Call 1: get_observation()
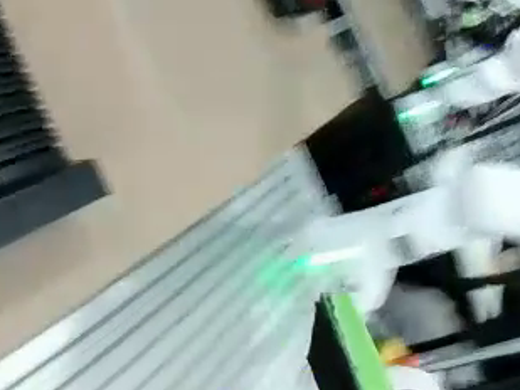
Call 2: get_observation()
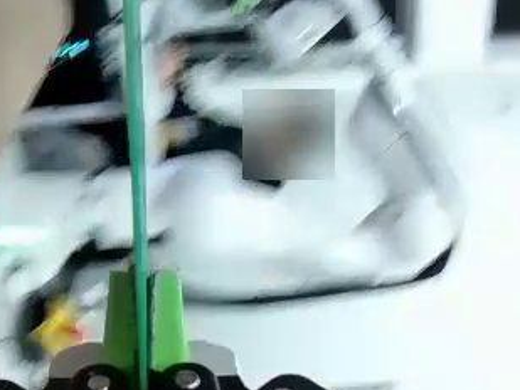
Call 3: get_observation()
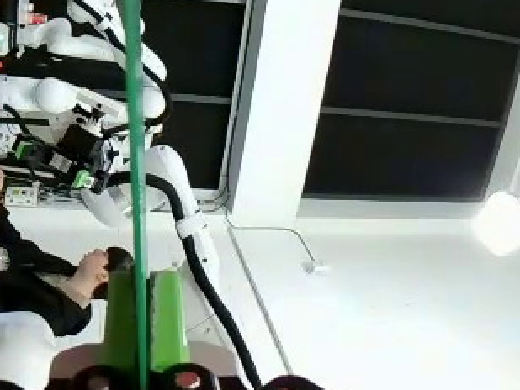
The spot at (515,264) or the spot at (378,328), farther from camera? the spot at (515,264)
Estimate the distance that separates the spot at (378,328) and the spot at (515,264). about 188.6 cm
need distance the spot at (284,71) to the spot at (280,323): about 198.9 cm
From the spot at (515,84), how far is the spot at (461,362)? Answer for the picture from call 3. about 298.9 cm
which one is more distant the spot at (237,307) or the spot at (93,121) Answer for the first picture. the spot at (237,307)
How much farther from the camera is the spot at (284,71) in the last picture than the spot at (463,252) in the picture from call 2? 124.9 cm
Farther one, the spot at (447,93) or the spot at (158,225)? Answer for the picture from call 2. the spot at (447,93)
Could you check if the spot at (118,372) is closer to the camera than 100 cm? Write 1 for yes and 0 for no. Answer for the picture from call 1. 1
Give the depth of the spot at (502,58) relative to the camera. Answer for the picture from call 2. about 518.3 cm
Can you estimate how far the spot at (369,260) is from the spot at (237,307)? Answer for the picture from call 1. about 28.0 cm
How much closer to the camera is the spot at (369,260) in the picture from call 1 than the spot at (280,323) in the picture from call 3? 330.7 cm
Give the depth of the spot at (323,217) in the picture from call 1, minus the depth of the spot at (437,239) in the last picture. -455.3 cm
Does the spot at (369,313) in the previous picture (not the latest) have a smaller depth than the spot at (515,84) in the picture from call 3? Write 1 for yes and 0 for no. 1
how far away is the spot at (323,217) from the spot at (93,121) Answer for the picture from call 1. about 73.4 cm
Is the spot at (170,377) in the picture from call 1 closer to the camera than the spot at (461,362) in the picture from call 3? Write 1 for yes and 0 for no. 1
